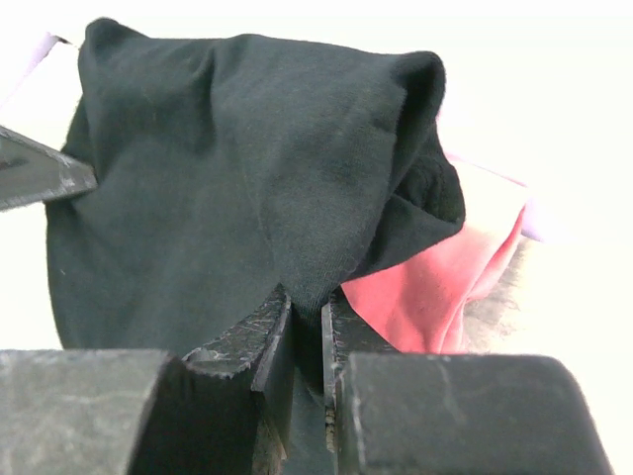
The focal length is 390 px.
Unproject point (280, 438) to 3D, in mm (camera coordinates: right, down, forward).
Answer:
(-9, 40, 76)

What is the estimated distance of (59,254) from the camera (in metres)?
0.235

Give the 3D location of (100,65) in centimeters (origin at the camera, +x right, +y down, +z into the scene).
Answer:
(-12.6, -9.5, 21.6)

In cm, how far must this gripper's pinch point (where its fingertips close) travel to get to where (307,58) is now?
8.8

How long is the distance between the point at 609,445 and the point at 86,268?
34.4 centimetres

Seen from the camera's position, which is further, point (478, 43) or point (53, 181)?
point (478, 43)

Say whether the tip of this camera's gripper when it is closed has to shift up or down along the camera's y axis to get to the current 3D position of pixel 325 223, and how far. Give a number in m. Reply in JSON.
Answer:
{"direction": "up", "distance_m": 0.022}

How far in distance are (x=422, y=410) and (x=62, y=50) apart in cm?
66.2

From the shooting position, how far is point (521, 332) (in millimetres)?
277

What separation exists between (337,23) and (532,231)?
11.55 inches

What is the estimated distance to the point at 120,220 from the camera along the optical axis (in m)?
0.225

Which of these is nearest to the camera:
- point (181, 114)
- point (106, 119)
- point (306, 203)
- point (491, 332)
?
point (306, 203)

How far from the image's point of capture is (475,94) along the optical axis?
345 millimetres

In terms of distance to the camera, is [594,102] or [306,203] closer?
[306,203]

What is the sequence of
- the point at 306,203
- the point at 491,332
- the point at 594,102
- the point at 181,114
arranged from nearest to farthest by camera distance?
the point at 306,203 → the point at 181,114 → the point at 491,332 → the point at 594,102

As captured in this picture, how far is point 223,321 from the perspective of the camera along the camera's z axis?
17.5 cm

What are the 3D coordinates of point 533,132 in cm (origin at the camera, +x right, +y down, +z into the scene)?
(17.4, -8.6, 32.2)

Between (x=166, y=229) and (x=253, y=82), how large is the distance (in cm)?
9.4

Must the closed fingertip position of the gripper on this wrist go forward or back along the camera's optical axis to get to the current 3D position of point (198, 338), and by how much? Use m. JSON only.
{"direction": "forward", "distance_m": 0.036}

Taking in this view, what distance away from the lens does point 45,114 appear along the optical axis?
481 mm

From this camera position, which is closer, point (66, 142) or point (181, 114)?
point (181, 114)

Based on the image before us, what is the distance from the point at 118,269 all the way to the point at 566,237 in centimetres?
30.1

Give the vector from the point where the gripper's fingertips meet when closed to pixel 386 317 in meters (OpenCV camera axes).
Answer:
(0.043, 0.032, 0.091)

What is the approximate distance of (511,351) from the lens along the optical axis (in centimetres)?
27.5

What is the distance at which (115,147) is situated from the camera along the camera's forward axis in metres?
0.223

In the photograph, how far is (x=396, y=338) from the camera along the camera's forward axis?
237 millimetres

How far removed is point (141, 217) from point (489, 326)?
245 millimetres
